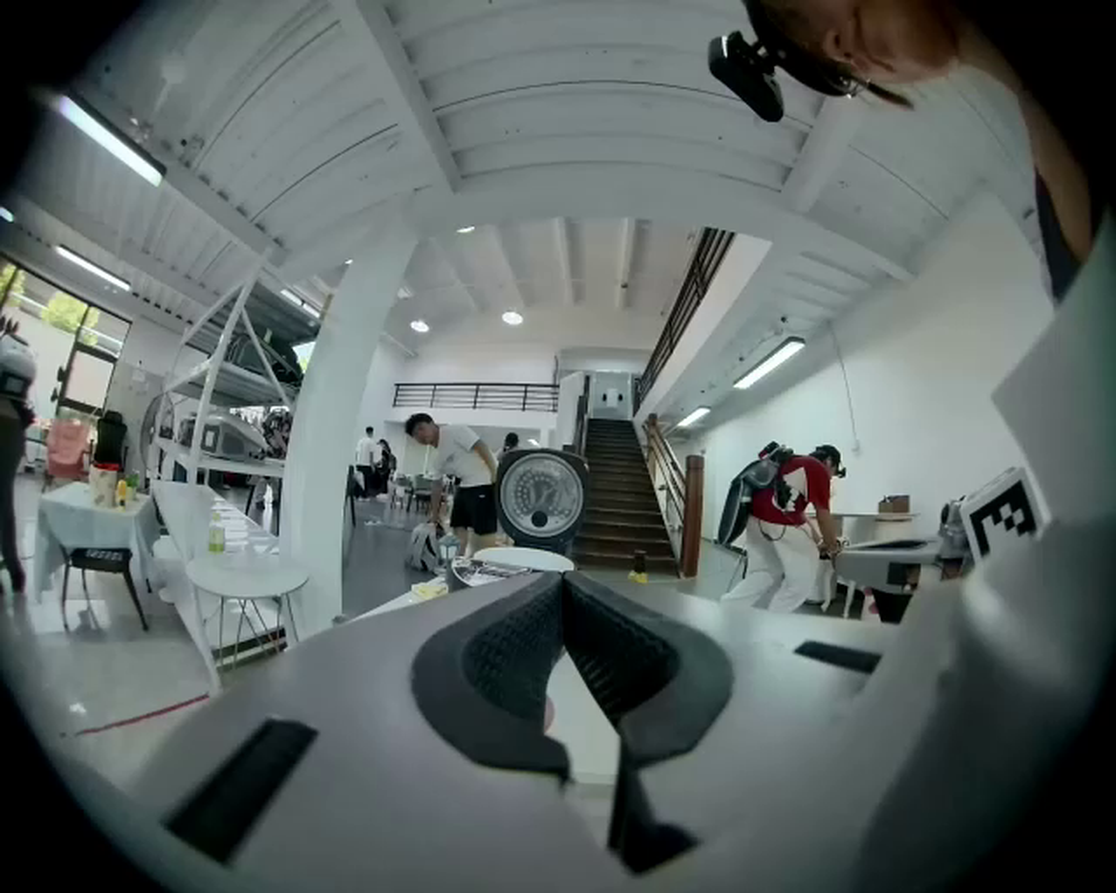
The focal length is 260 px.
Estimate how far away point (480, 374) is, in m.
6.787
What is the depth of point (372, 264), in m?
1.118
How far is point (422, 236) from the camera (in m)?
1.364
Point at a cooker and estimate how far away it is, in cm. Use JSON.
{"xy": [537, 506], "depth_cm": 71.7}
